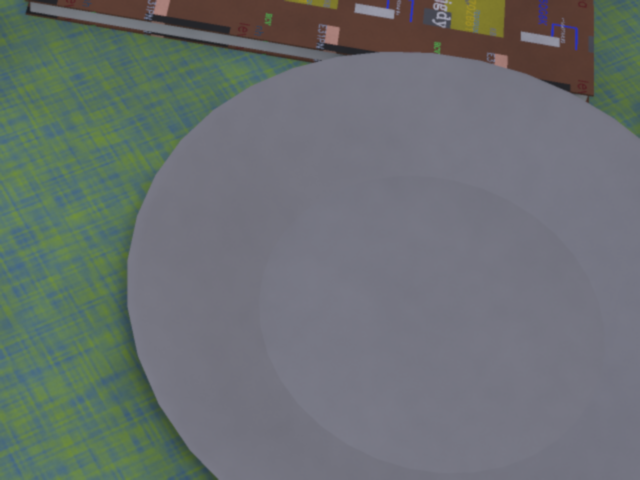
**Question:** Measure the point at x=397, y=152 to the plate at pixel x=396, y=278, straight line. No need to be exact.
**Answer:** 6 cm

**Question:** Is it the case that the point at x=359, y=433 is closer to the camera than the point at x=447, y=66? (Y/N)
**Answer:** Y

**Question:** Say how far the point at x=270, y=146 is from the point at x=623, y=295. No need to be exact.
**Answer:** 15 cm

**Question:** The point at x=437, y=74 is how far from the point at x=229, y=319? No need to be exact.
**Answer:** 15 cm

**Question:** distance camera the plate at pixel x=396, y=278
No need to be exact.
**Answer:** 56 cm

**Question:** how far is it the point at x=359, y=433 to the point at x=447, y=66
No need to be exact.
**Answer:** 17 cm

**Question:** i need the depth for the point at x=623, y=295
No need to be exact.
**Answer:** 56 cm

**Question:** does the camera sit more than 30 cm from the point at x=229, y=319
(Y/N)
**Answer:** Y

